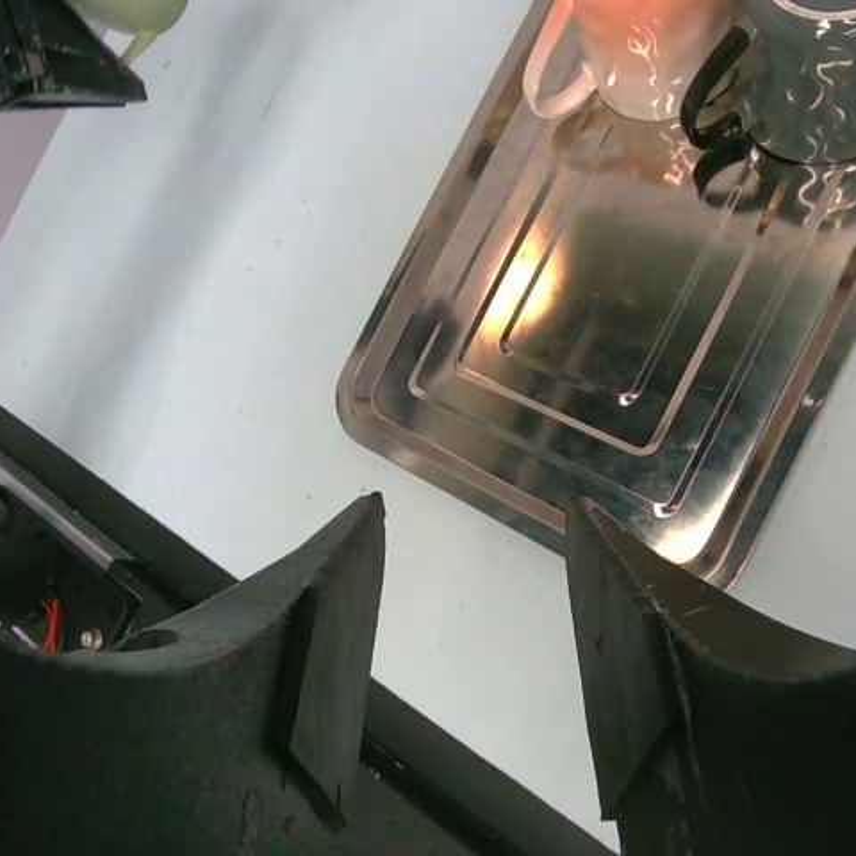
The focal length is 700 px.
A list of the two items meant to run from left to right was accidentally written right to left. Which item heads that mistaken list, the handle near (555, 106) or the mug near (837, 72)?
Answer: the mug
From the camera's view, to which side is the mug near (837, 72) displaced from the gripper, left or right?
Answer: right
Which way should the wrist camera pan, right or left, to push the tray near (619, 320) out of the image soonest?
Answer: left
